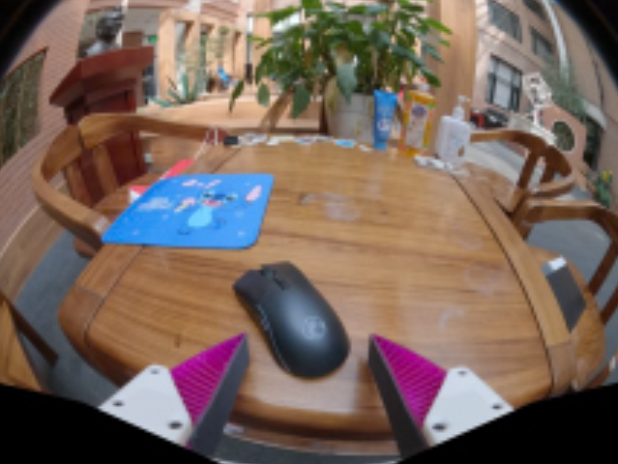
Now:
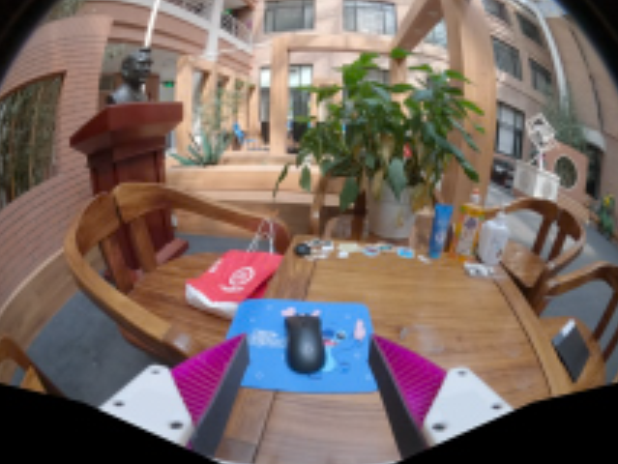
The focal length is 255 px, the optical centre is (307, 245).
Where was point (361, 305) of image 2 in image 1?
[267, 176]
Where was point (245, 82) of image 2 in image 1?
[230, 29]
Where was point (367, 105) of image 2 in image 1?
[319, 18]
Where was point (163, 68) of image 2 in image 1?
[147, 24]
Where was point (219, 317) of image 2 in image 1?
hidden
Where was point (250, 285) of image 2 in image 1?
hidden
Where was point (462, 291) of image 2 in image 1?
[404, 175]
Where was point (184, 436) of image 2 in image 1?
on the gripper
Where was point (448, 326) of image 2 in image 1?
[371, 199]
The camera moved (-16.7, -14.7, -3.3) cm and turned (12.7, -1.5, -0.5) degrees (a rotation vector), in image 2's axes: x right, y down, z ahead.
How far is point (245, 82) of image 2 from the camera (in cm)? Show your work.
In image 1: (230, 29)
Lens distortion: too large to triangulate
Depth by eye ~ 601.9 cm
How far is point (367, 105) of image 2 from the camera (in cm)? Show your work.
In image 1: (319, 18)
Lens distortion: too large to triangulate
Depth by eye ~ 90.8 cm
